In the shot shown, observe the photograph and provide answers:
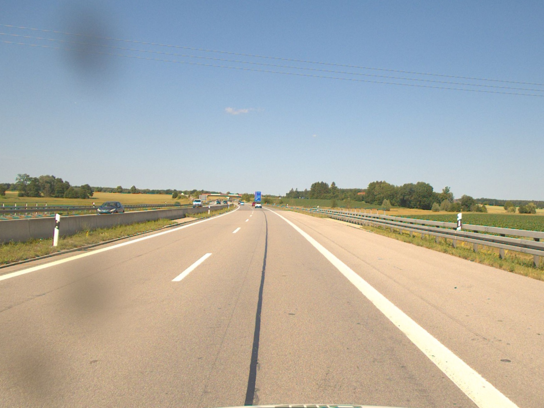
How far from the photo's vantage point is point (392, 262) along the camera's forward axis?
1424cm

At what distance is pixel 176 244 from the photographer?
2079 centimetres

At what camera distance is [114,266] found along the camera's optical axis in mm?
13657

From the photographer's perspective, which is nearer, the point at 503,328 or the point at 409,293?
the point at 503,328

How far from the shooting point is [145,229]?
29.7 metres

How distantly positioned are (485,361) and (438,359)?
0.47 m

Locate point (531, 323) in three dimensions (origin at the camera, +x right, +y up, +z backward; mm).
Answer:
(3398, -1489, -7083)

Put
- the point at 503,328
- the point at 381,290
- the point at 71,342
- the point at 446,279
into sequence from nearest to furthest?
the point at 71,342, the point at 503,328, the point at 381,290, the point at 446,279

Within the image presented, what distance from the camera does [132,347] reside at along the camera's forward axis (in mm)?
5899

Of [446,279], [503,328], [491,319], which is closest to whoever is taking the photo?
[503,328]

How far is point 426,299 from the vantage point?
8.84 meters

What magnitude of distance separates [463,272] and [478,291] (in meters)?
2.68

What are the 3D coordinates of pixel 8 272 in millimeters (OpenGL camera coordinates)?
(-5836, -1453, -12371)

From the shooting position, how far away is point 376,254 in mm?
16748

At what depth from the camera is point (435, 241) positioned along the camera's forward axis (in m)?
22.1

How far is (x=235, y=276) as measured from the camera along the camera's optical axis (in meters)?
11.6

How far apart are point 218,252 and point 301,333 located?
11.0 m

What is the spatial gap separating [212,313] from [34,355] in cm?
266

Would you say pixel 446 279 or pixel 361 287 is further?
pixel 446 279

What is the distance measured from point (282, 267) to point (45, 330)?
6.99m

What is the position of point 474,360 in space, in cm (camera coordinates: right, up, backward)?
(203, -150, -545)

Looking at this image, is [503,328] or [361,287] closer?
[503,328]

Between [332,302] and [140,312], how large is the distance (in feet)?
9.52
